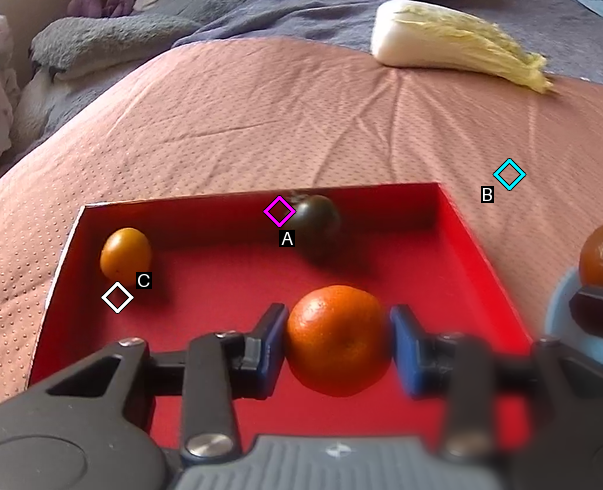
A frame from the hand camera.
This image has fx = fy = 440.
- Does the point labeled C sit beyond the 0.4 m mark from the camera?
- no
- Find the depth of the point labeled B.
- The depth is 0.334 m.
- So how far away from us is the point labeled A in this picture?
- Somewhere near 0.277 m.
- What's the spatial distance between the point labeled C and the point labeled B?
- My estimate is 0.312 m.
